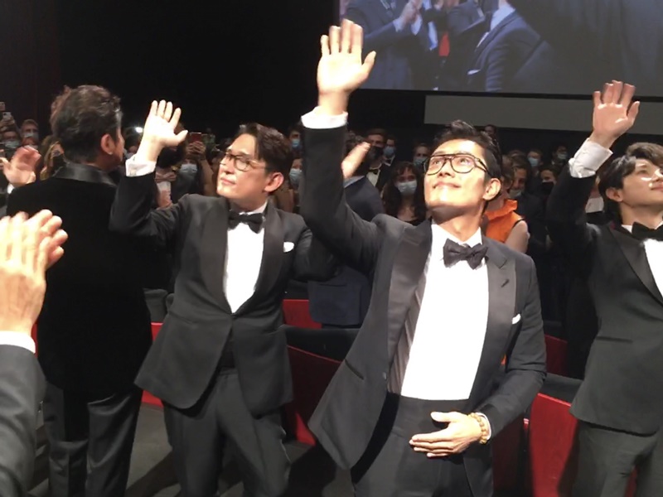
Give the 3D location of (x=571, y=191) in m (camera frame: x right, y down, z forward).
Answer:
(0.66, -0.16, 1.79)

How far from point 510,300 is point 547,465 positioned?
1369 millimetres

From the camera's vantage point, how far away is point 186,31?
912 centimetres

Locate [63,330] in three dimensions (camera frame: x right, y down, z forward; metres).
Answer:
(-0.88, 0.27, 2.15)

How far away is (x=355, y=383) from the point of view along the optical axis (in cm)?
161

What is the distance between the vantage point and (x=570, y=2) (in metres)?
6.56

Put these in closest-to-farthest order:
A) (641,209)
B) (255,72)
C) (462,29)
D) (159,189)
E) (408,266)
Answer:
(408,266) → (641,209) → (159,189) → (462,29) → (255,72)

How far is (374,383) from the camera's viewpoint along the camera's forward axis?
1.54 metres

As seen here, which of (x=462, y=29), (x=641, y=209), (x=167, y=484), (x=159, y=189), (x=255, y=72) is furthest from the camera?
(x=255, y=72)

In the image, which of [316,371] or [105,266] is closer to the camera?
[105,266]

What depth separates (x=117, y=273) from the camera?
212 centimetres

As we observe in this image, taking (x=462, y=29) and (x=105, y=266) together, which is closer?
(x=105, y=266)

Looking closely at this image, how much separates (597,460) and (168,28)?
28.1 feet

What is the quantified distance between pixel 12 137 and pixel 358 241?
17.4 ft

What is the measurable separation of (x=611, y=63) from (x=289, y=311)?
14.2 ft

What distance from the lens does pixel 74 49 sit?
28.9 feet

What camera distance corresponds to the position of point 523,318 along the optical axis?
1.68 meters

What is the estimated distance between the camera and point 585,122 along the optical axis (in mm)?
7090

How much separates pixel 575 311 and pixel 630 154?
1373 millimetres

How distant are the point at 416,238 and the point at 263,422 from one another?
0.83 metres

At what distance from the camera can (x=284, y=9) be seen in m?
8.83

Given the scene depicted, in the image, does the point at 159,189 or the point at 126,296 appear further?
the point at 159,189

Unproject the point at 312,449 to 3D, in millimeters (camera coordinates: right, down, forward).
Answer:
(-91, 979, 3193)
